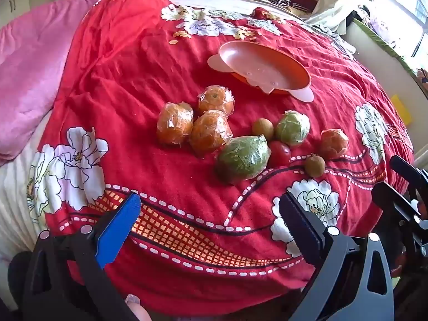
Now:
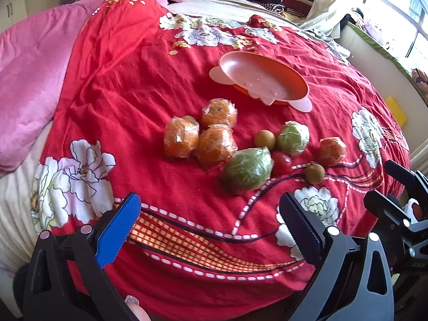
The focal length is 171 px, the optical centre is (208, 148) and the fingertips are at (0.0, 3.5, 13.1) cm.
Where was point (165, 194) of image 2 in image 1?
[155, 181]
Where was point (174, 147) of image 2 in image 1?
[167, 133]
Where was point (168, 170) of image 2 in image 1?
[160, 157]
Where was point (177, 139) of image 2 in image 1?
[169, 125]
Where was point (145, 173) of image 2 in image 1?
[136, 159]
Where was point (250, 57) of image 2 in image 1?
[251, 47]
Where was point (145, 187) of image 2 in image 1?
[136, 173]
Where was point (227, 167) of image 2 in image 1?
[221, 154]
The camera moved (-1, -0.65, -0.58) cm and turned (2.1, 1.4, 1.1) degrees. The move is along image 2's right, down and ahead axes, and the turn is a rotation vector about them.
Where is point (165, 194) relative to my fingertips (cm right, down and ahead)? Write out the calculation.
Match in image 1: (155, 181)
Lens distortion: small
Corrected for the turn = (155, 181) rotated by (-2.1, -1.4, -1.1) degrees = (151, 189)
Shift in x = 151 - 165 = -14 px
Pixels from centre = 151 - 208 = -57 px
Depth = (focal length × move right - pixels from centre × move ahead) / shift = (171 × (-1) - (-57) × (-0.58)) / (-14) = (-171 - 33.06) / (-14) = -204.06 / (-14) = 14.6 cm
Right of the camera ≈ -3.9 cm
Down from the camera ≈ 4.2 cm
Offset = (right, down, depth) - fingertips = (-3.9, 4.2, 14.6) - (0.0, 3.5, 13.1) = (-3.9, 0.7, 1.5) cm
Would closing now pinch that exact spot? maybe
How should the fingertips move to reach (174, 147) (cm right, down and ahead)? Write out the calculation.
Match in image 1: (167, 133)
Lens distortion: small
Corrected for the turn = (167, 133) rotated by (-2.1, -1.4, -1.1) degrees = (162, 140)
Shift in x = 162 - 174 = -12 px
Pixels from centre = 162 - 208 = -46 px
Depth = (focal length × move right - pixels from centre × move ahead) / shift = (171 × (-1) - (-46) × (-0.58)) / (-12) = (-171 - 26.68) / (-12) = -197.68 / (-12) = 16.5 cm
Right of the camera = (x - centre x) × depth / focal length = (174 - 208) × 16.5 / 171 = -3.3 cm
Down from the camera = (y - centre y) × depth / focal length = (147 - 148) × 16.5 / 171 = -0.1 cm
Offset = (right, down, depth) - fingertips = (-3.3, -0.1, 16.5) - (0.0, 3.5, 13.1) = (-3.3, -3.6, 3.4) cm
Would closing now pinch that exact spot? no
